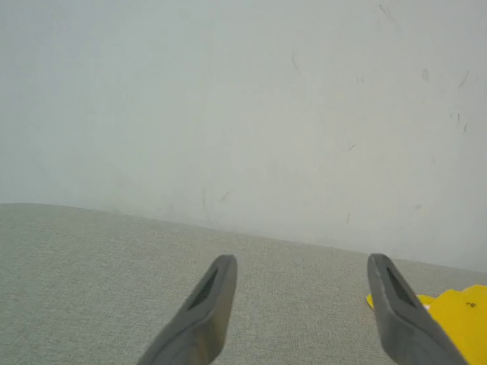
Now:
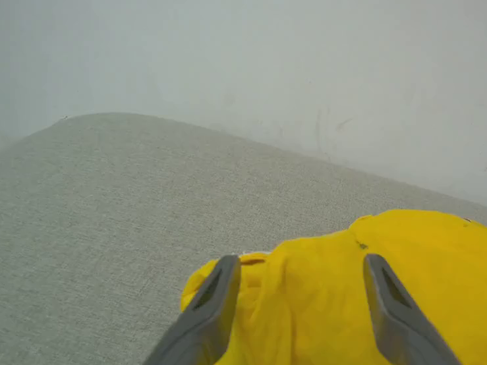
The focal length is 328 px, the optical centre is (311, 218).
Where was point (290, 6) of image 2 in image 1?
[167, 106]
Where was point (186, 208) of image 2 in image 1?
[63, 278]
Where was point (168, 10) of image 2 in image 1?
[57, 112]
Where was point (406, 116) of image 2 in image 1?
[278, 184]
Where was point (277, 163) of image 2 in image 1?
[157, 233]
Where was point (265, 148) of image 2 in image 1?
[148, 222]
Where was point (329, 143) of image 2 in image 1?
[217, 212]
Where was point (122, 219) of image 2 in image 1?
[1, 293]
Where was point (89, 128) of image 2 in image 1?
out of view
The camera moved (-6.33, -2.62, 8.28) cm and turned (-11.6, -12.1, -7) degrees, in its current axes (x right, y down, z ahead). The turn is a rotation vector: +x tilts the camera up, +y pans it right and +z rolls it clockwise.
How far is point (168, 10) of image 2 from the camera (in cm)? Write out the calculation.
In image 1: (57, 112)
Lens distortion: too large to triangulate
Depth by eye ≈ 45.4 cm
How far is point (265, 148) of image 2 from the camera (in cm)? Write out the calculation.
In image 1: (148, 222)
Lens distortion: small
With the camera's turn undone = (148, 222) rotated by (11.6, 12.1, 7) degrees = (229, 142)
Disparity in x = 229 − 265 = -36 px
Pixels from centre = 229 − 311 = -82 px
Depth = (focal length × move right − pixels from centre × move ahead) ÷ disparity = (328 × (-6.33) − (-82) × 8.28) ÷ (-36) = (-2076.24 − (-678.96)) ÷ (-36) = -1397.28 ÷ (-36) = 38.8 cm
